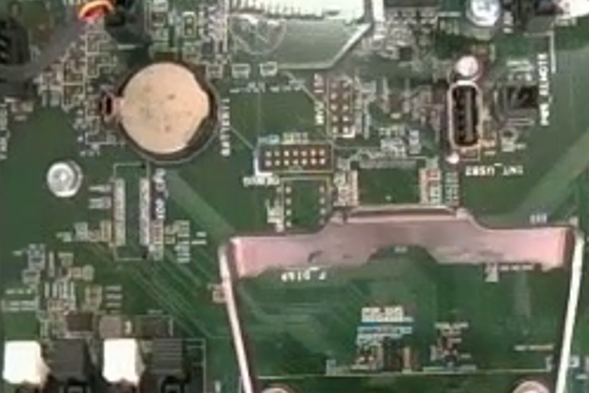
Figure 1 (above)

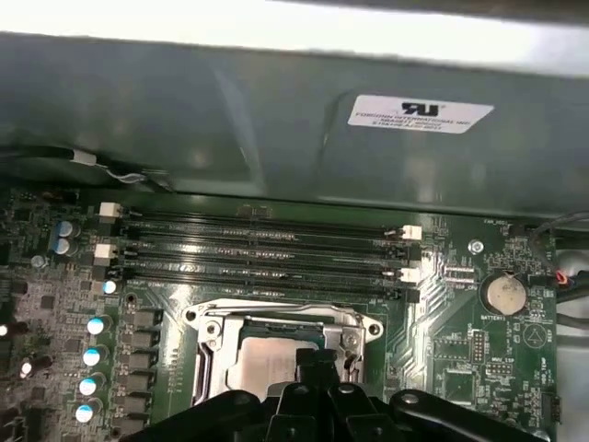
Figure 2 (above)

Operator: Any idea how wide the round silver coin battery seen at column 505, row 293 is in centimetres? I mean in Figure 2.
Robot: 2.0 centimetres.
